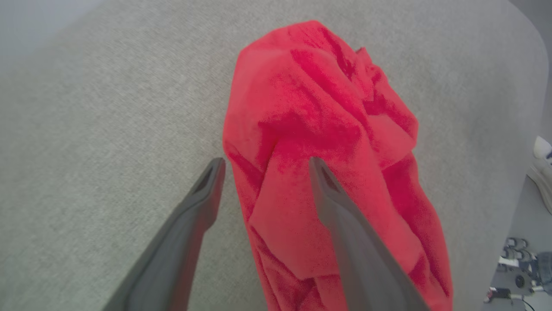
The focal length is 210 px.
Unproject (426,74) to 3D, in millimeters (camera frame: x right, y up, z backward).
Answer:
(161, 80, -218)

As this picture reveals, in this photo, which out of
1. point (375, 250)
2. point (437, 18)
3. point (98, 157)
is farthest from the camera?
point (437, 18)

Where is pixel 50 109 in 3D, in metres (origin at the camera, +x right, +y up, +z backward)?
(-0.190, 0.034, -0.170)

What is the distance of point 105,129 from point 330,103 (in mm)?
175

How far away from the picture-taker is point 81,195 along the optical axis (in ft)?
0.493

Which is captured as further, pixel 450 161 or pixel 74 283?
pixel 450 161

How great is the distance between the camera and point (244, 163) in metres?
0.134

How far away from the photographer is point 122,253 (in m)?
0.142

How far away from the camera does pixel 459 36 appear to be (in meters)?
0.243

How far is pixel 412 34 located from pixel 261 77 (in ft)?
0.716

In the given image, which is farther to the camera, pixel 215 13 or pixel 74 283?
pixel 215 13

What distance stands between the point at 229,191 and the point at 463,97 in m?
0.261

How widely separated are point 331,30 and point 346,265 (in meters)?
0.224

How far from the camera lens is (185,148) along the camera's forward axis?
166mm

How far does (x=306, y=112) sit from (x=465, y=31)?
0.958 feet

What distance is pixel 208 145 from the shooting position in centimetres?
16.8

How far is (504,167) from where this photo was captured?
212mm

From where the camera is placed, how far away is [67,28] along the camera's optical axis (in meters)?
0.200

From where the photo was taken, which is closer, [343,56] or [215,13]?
[343,56]

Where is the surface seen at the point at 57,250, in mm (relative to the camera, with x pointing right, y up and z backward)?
(-151, -71, -138)

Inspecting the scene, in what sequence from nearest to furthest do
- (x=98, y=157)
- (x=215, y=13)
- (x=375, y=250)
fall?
(x=375, y=250) → (x=98, y=157) → (x=215, y=13)

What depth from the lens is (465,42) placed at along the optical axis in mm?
242

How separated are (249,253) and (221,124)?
101 millimetres
